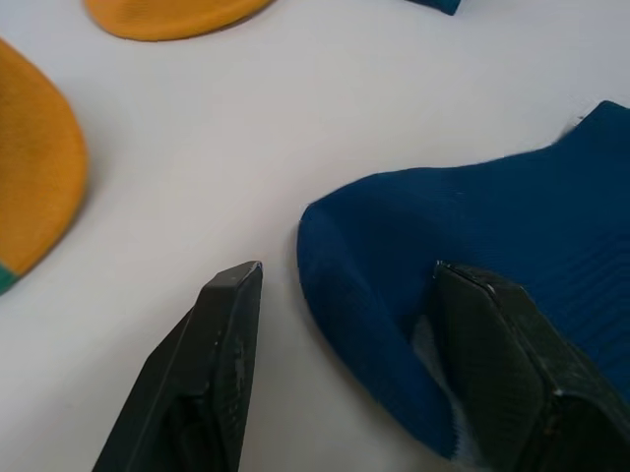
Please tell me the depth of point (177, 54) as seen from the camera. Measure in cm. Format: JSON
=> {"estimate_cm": 15.7}
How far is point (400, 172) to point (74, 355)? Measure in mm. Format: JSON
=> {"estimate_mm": 93}
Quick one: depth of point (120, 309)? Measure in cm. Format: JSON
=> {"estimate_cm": 9.6}
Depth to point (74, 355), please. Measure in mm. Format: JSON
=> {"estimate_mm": 89}
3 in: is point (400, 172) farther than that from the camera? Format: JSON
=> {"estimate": true}
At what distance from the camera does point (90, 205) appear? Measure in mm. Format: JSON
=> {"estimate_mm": 112}
